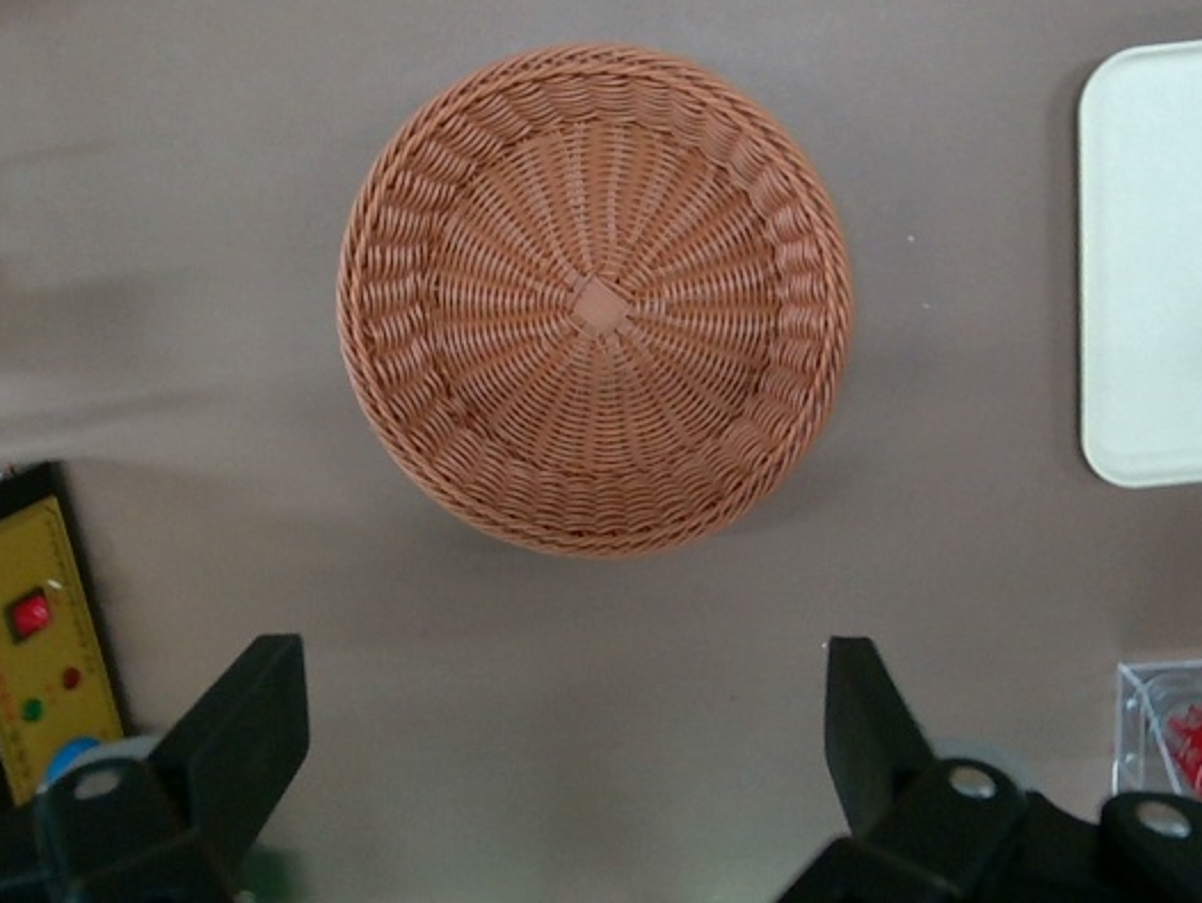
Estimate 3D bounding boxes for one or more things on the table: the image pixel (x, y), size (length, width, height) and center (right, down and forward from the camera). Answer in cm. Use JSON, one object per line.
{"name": "brown wicker basket", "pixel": [595, 300], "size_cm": [28.3, 28.0, 5.7], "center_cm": [-0.3, -8.6, 52.4]}

